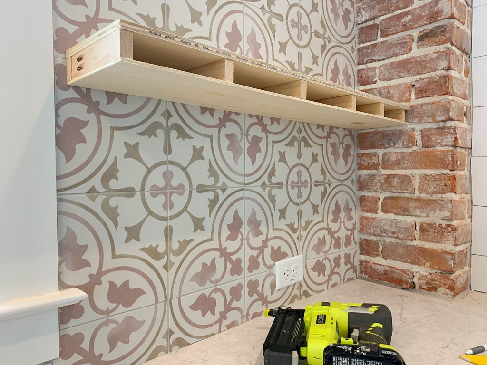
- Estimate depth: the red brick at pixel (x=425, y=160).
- 123.2cm.
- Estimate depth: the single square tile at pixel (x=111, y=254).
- 86.4cm.
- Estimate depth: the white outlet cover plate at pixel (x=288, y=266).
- 116.0cm.
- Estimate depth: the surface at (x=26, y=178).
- 77.2cm.
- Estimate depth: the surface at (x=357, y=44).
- 137.2cm.
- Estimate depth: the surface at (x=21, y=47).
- 76.5cm.
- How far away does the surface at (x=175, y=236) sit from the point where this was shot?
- 94.4cm.
